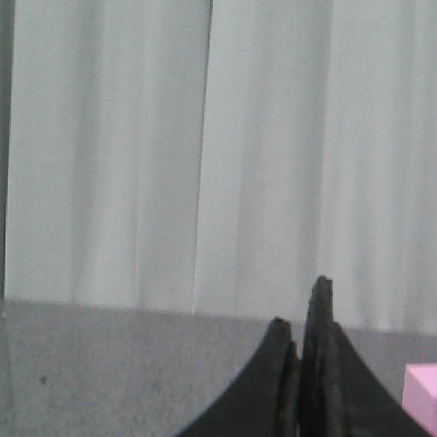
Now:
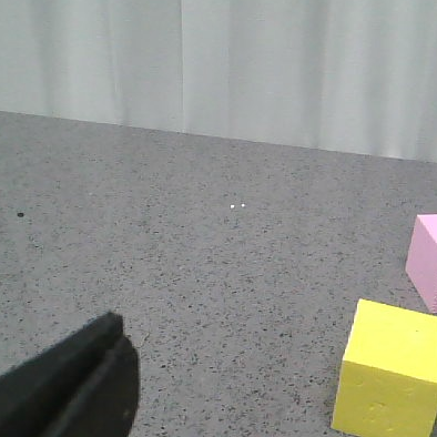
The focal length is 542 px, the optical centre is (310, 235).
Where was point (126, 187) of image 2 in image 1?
[141, 357]
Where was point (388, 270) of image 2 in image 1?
hidden
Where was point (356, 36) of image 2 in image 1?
[344, 227]
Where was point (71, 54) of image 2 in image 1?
[101, 249]
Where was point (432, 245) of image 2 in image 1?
[421, 391]
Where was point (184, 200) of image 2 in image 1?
[193, 366]
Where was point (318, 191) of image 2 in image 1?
hidden
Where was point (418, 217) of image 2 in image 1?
[407, 367]
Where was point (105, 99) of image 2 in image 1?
[126, 285]
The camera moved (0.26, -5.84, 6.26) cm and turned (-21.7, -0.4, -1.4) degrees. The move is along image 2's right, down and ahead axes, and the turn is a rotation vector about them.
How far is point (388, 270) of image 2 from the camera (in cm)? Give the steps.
Match in image 1: hidden, so can't triangulate
Depth ≈ 50.3 cm
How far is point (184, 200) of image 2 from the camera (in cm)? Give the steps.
Match in image 1: (193, 366)
Lens distortion: small
Corrected for the turn = (193, 366) rotated by (21.7, 0.4, 1.4) degrees = (198, 155)
Parallax in y = 155 - 200 = -45 px
Pixels from centre = 155 - 235 = -80 px
Depth = (focal length × move down - pixels from centre × move ahead) / parallax = (542 × (-5.84) - (-80) × 6.26) / (-45) = (-3165.28 - (-500.8)) / (-45) = -2664.48 / (-45) = 59.2 cm
